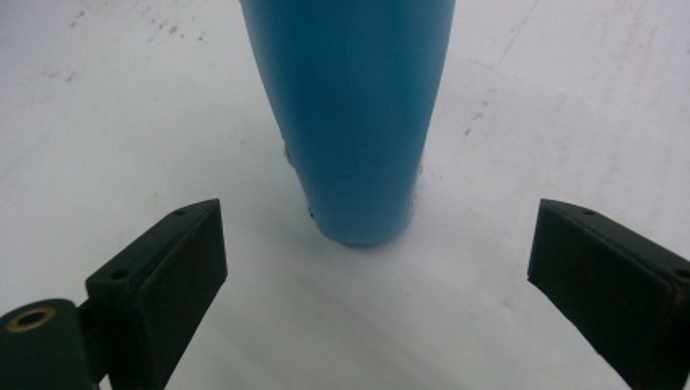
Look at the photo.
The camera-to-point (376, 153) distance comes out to 91 mm.
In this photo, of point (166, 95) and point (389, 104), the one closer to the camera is point (389, 104).
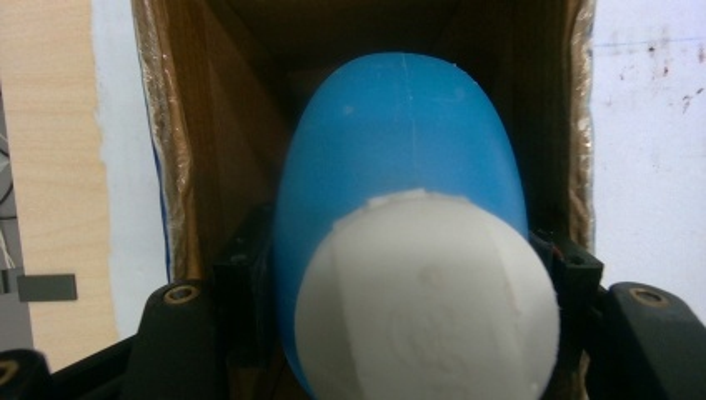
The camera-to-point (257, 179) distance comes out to 133 mm.
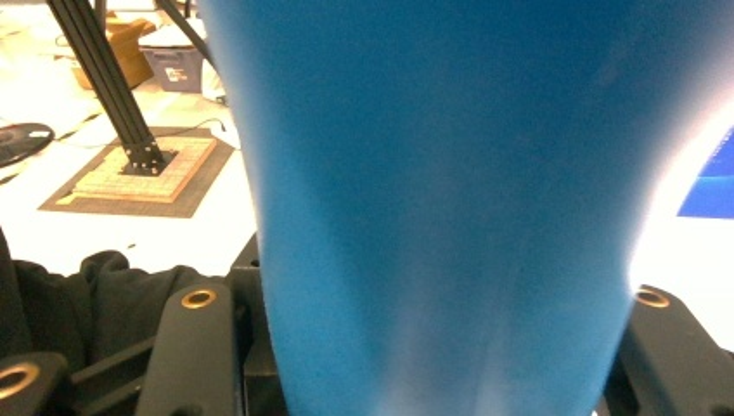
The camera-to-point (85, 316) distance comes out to 335 mm.
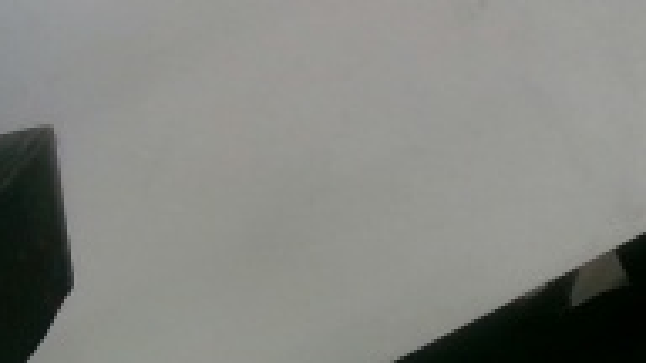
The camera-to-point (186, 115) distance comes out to 286 mm.
